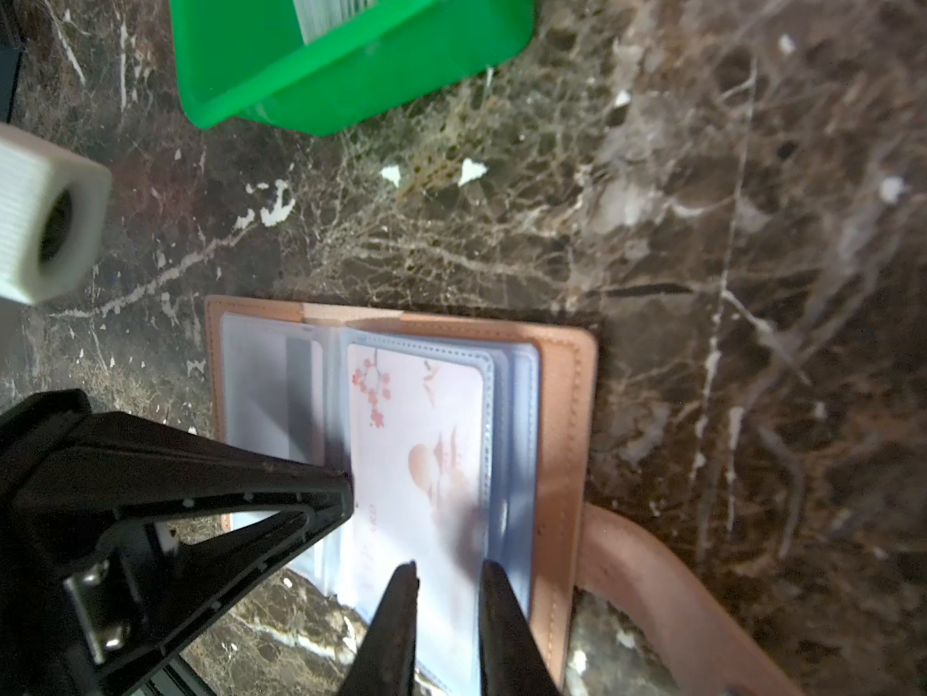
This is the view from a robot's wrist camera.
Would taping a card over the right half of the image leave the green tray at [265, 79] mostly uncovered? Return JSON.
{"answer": "yes"}

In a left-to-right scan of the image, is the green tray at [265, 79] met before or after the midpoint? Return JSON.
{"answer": "before"}

